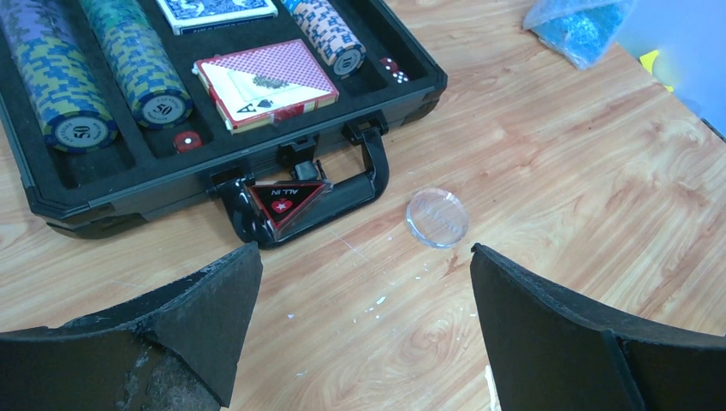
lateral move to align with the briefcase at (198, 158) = 11.5 cm to the left
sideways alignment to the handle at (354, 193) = 1.2 cm to the left
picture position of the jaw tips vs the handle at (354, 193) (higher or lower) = lower
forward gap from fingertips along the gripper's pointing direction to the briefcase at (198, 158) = 10.2 cm
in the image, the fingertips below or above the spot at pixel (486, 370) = above
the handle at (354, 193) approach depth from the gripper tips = 12.0 cm
